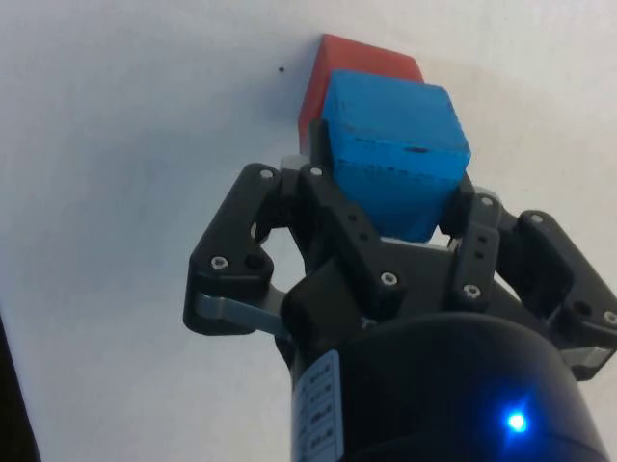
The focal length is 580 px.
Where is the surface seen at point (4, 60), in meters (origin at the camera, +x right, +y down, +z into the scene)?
(-0.154, -0.091, 0.297)

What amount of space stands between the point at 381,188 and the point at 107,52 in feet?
0.582

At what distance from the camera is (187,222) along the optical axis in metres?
0.368

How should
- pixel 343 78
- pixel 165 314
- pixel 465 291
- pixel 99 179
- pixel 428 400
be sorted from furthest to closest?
1. pixel 165 314
2. pixel 99 179
3. pixel 343 78
4. pixel 465 291
5. pixel 428 400

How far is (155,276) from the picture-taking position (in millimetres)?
396

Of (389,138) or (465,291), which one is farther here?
(389,138)

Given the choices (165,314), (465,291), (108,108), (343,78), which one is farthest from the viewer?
(165,314)

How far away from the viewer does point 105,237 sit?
1.223 ft

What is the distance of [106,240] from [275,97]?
147 mm

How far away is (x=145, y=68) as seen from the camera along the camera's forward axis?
30.3 centimetres

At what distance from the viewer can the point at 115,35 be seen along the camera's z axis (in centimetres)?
29.1

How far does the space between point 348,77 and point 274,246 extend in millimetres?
172

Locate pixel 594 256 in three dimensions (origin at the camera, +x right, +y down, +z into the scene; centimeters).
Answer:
(19.1, 1.0, 39.8)

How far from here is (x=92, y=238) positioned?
0.373 metres

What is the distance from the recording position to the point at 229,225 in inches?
6.55

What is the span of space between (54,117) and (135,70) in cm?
5.5

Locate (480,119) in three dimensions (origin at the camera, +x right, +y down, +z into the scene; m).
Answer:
(0.095, -0.068, 0.329)

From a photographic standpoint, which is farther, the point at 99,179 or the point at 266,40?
the point at 99,179

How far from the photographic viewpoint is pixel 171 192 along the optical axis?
352mm

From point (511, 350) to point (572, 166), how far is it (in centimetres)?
27.1

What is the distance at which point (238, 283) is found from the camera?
5.91 inches

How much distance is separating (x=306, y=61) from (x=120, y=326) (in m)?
0.239

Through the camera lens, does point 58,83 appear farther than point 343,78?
Yes
